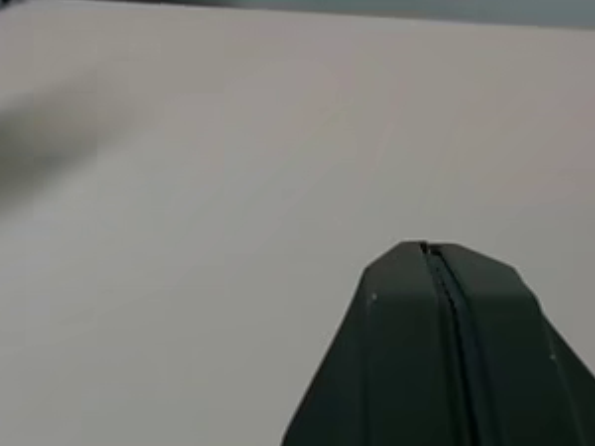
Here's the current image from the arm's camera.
How far away does pixel column 504, row 306 sit from the point where this was shot? Use m. Return JSON.

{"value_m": 0.074}

Work out how far pixel column 447, row 393 is from the camera's viewpoint. Use m. Return JSON.

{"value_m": 0.065}

Check: pixel column 409, row 310 nearer than 0.15 m to camera? Return JSON.

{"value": true}

What distance separates pixel column 502, row 274 from the camera? Use m. Return JSON.

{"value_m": 0.081}

